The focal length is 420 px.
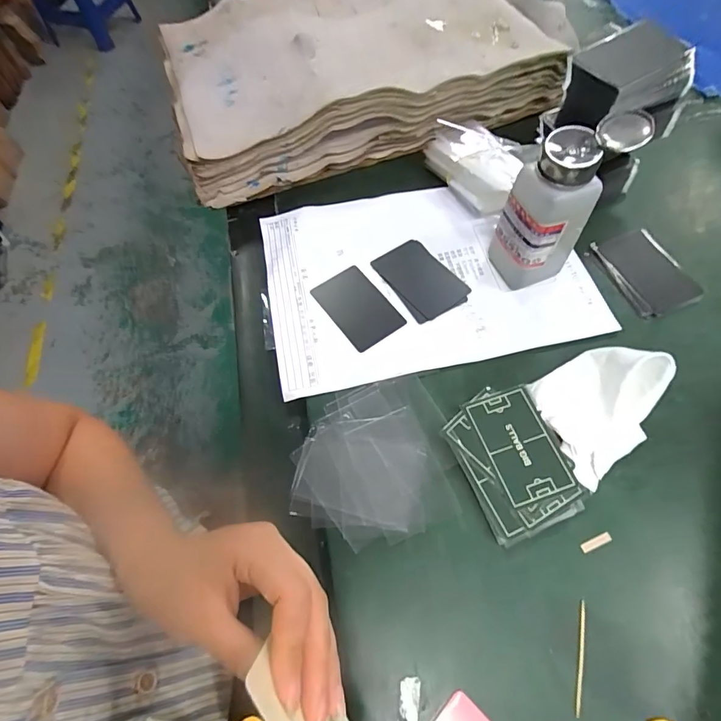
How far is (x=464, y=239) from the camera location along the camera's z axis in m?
0.420

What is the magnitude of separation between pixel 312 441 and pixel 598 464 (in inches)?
8.47

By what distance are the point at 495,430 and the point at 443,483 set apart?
0.186ft

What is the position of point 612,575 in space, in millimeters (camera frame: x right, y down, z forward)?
(169, 144, 286)

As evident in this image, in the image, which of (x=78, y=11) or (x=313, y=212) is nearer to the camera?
(x=313, y=212)

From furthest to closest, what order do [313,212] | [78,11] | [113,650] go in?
[78,11], [313,212], [113,650]

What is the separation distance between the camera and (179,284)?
1.399m

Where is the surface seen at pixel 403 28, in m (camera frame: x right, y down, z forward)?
(0.050, -0.386, 0.495)

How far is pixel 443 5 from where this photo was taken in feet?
1.682

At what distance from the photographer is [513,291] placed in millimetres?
395

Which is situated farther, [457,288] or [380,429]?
[457,288]

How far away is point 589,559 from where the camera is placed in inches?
11.42

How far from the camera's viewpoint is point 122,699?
257 mm

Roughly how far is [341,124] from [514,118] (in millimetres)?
217

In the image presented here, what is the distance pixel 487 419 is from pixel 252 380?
209 millimetres

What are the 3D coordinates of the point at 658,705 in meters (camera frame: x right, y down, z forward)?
(0.177, 0.205, 0.252)

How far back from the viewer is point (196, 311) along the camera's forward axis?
53.50 inches

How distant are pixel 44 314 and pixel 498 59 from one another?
150.7cm

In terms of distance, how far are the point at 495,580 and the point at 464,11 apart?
2.036 ft

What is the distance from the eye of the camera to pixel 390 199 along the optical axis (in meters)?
0.450

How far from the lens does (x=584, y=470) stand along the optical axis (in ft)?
1.016

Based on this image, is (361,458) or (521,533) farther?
(361,458)

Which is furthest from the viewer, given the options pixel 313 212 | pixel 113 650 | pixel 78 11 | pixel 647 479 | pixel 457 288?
pixel 78 11
